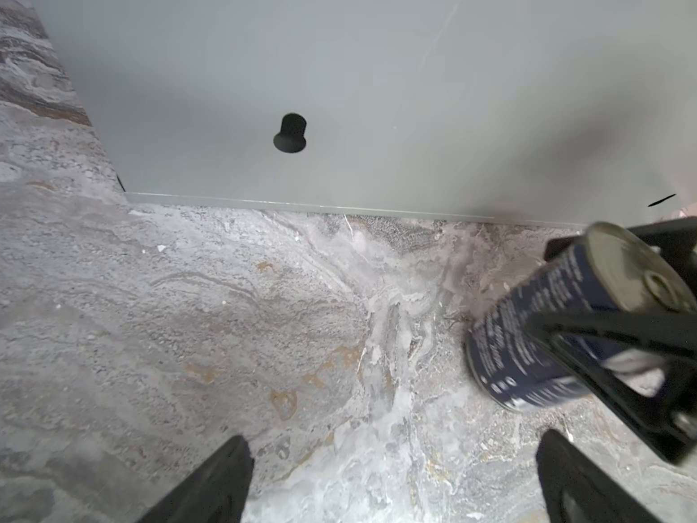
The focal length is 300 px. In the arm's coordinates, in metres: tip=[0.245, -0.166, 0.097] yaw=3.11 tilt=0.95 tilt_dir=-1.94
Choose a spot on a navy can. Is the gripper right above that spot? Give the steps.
Navy can: at (609, 273)
Spot straight below the gripper: (321, 437)
Offset right in the image ≈ 0.110 m
Offset up in the image ≈ 0.070 m
Image right, in the arm's axes = (cos(yaw), sin(yaw)) = (cos(3.11), sin(3.11)) = (-1.000, 0.032)
Image up, in the arm's axes = (-sin(yaw), cos(yaw)) = (-0.032, -1.000)
Move = offset right × image right + offset up × image up = 0.110 × (-1.000, 0.032) + 0.070 × (-0.032, -1.000) = (-0.112, -0.066) m
Target = tip + move = (0.245, -0.166) + (-0.112, -0.066) = (0.133, -0.232) m
Length of the move = √((-0.112)² + (-0.066)²) = 0.130 m
Lined up (within 0.02 m)? 0.130 ≥ 0.02, so no
